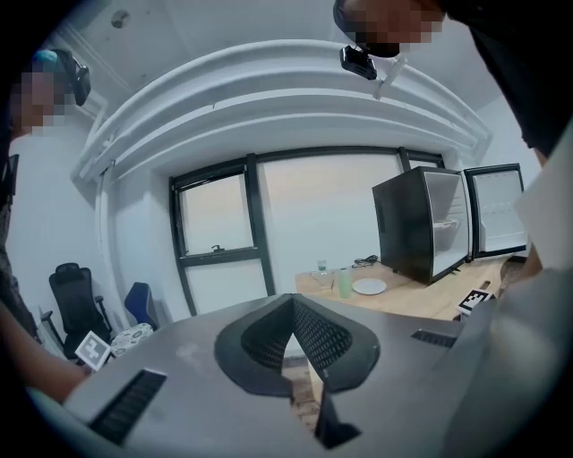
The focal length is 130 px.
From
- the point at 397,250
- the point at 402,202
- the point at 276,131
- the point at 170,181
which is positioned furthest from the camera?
the point at 170,181

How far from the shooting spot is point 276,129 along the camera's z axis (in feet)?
2.90

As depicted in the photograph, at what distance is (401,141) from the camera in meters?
1.04

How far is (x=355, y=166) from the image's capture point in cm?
119.3

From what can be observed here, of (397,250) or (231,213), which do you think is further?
(231,213)

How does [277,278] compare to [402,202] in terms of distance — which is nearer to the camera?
[402,202]

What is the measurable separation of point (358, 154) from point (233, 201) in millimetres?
1320

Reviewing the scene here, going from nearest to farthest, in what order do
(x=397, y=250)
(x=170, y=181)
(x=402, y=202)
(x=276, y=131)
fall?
(x=402, y=202), (x=397, y=250), (x=276, y=131), (x=170, y=181)

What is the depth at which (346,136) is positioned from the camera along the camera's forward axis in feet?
3.29

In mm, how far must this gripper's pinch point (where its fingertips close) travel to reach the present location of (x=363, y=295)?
533

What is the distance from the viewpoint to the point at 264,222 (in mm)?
1163

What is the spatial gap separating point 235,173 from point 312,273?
3.474ft

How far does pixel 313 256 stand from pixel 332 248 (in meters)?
0.19

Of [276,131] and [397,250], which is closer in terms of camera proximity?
[397,250]

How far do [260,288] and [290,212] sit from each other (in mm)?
744

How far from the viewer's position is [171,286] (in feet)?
3.19

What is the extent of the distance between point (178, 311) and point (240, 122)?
1.78 m

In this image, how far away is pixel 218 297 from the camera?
1163 mm

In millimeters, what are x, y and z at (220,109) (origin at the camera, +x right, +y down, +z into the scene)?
(-484, -846, 713)

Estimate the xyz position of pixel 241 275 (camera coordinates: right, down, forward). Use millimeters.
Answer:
(-434, 433, 1158)

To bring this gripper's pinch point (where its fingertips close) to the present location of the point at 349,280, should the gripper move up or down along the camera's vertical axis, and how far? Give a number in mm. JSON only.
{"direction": "down", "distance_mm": 159}

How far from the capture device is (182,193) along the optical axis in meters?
1.15

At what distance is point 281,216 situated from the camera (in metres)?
1.20

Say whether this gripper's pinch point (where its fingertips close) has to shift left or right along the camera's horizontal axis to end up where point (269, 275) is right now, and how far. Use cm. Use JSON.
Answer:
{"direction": "left", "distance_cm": 17.2}

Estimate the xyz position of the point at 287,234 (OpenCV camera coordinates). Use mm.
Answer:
(-10, 56, 1194)

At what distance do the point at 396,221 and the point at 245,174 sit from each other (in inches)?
45.63

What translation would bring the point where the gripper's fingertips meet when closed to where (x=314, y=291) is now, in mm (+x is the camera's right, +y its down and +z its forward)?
(115, 249, 501)
